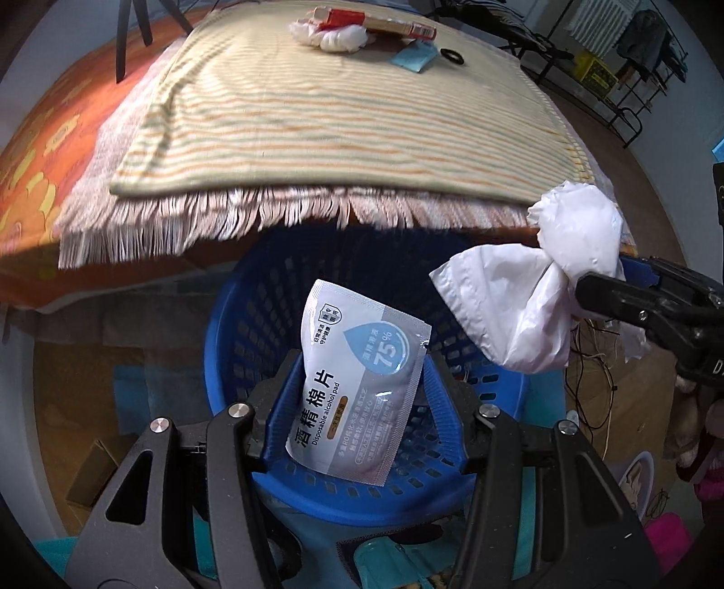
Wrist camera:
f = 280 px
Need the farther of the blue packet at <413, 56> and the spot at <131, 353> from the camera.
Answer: Of the blue packet at <413, 56> and the spot at <131, 353>, the one farther from the camera is the spot at <131, 353>.
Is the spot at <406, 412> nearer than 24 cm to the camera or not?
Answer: Yes
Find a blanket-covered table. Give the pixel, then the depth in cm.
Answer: <317, 135>, 16.5 cm
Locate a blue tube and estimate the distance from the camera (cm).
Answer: There isn't a blue tube in this view.
